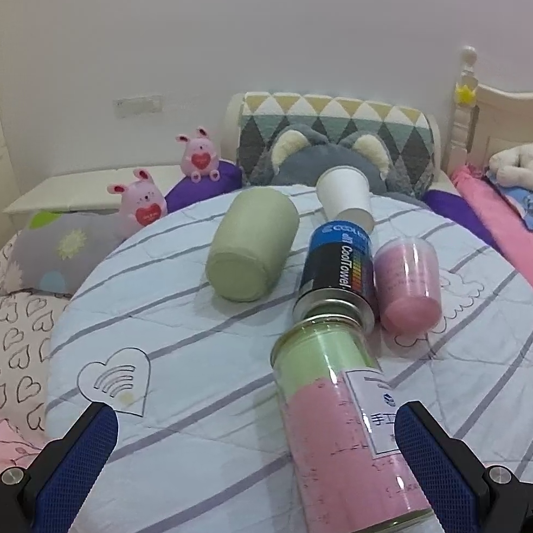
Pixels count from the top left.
From the camera's viewpoint, would 'go left of the green cup at (254, 238)' be a good hint for finding the pink cup at (404, 263)?
(A) no
(B) yes
=> A
If the pink cup at (404, 263) were nudged slightly to the right from the camera's view, would the pink cup at (404, 263) and the green cup at (254, 238) end up further apart or closer together?
(A) further apart
(B) closer together
=> A
